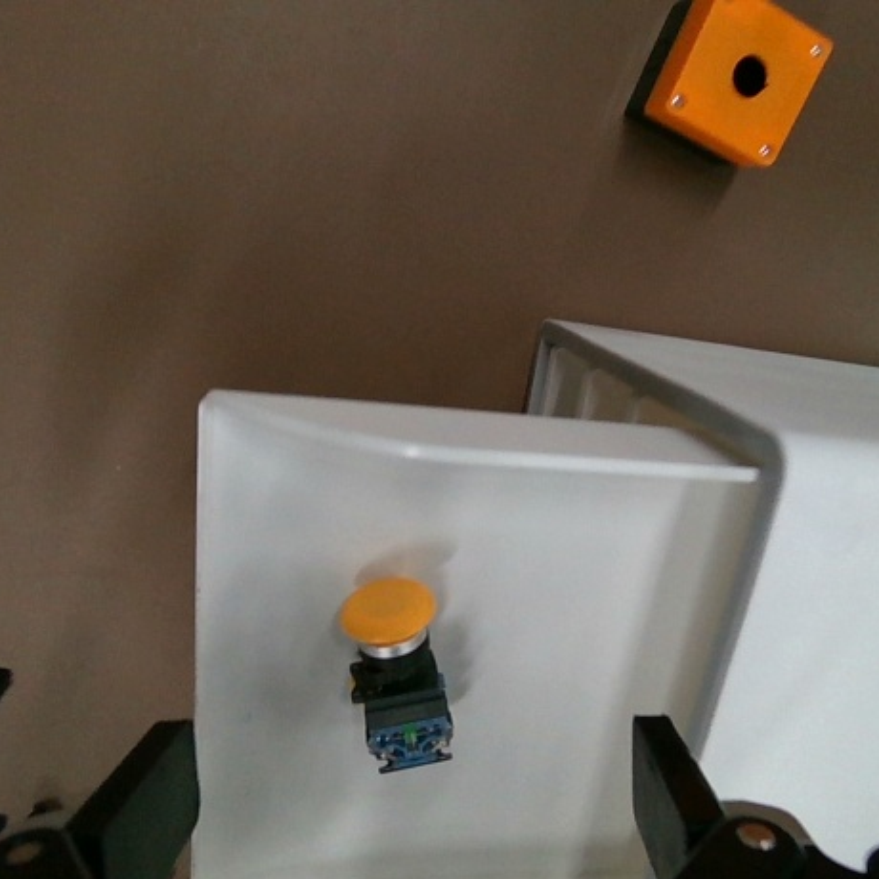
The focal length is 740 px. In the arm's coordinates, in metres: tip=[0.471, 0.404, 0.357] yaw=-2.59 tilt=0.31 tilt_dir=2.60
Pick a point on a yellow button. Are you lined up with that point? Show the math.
Yellow button: at (392, 610)
Where the gripper would land: (379, 481)
Offset right in the image ≈ 0.001 m
Offset up in the image ≈ -0.049 m
Image right, in the arm's axes = (cos(yaw), sin(yaw)) = (cos(-2.59), sin(-2.59)) = (-0.852, -0.524)
Image up, in the arm's axes = (-sin(yaw), cos(yaw)) = (0.524, -0.852)
Move = offset right × image right + offset up × image up = 0.001 × (-0.852, -0.524) + (-0.049) × (0.524, -0.852) = (-0.027, 0.041) m
New position = tip + move = (0.471, 0.404) + (-0.027, 0.041) = (0.444, 0.445) m
Length of the move = √((-0.027)² + 0.041²) = 0.049 m
Lined up (within 0.02 m)? 0.049 ≥ 0.02, so no
